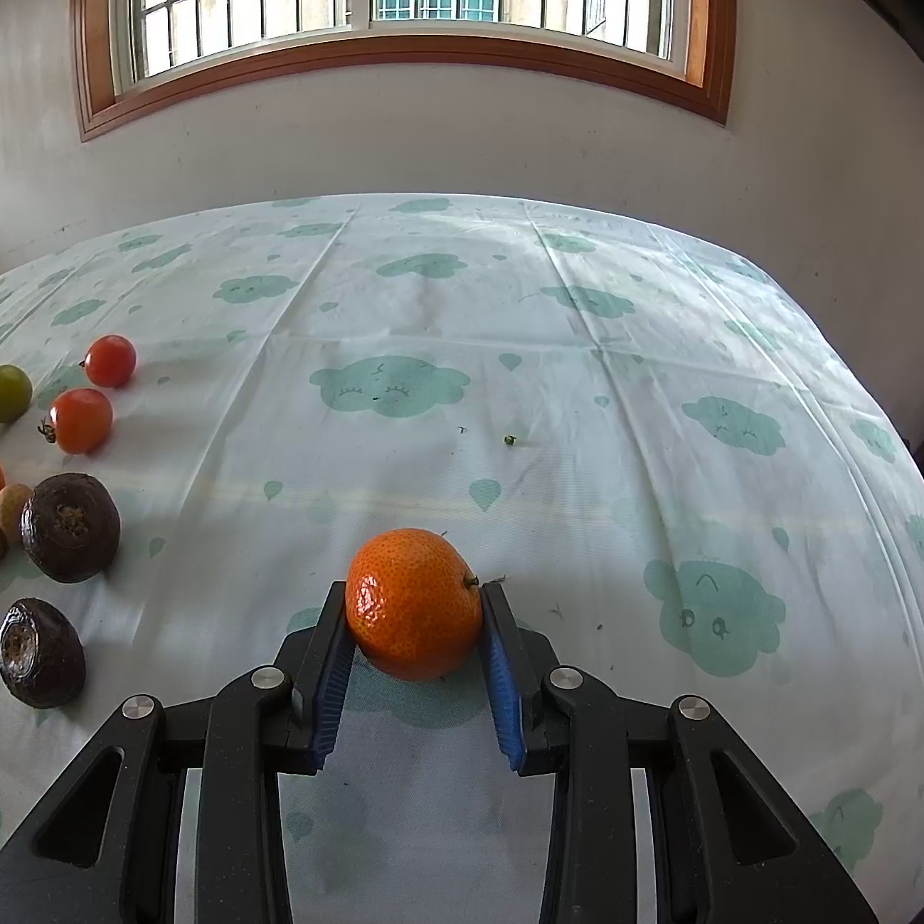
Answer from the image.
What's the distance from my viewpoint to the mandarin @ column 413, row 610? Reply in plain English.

The mandarin @ column 413, row 610 sits 9.6 centimeters from the camera.

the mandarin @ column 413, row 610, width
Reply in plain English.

Edge to edge, the mandarin @ column 413, row 610 spans 3.3 centimeters.

